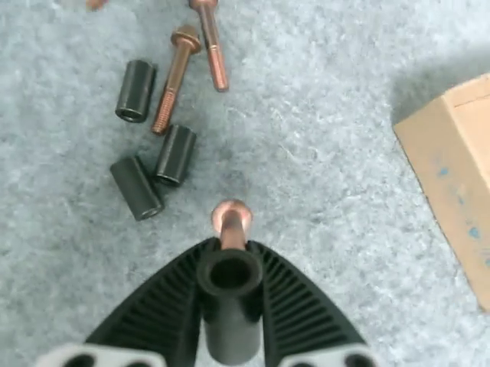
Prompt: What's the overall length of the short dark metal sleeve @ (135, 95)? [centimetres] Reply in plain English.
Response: It's 3.8 cm long.

